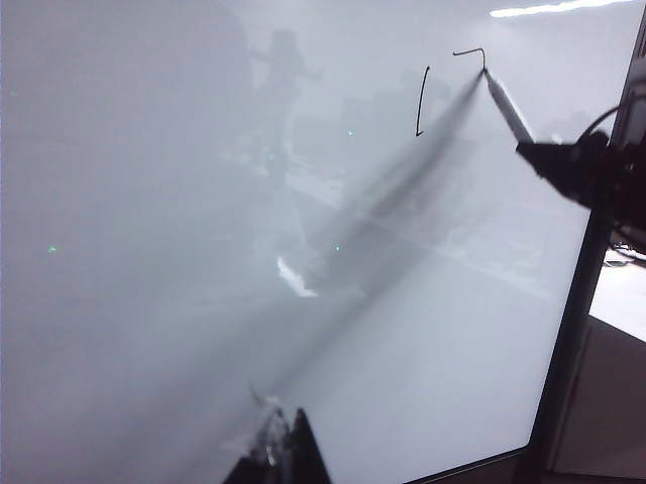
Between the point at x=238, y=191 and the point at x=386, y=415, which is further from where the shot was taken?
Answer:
The point at x=386, y=415, it's more distant.
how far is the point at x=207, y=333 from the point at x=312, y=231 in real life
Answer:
Straight line: 13.8 cm.
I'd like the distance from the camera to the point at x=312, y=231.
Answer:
About 43.9 cm.
